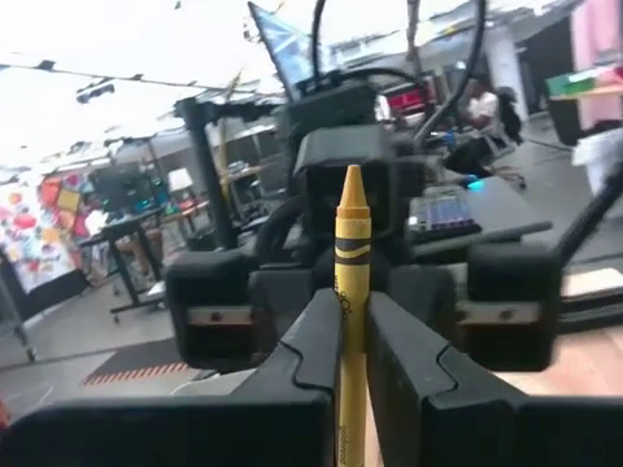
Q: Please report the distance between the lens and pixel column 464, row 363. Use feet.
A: 0.2 ft.
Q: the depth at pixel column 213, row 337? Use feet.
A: 0.7 ft.
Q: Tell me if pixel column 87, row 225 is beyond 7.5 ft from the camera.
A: Yes.
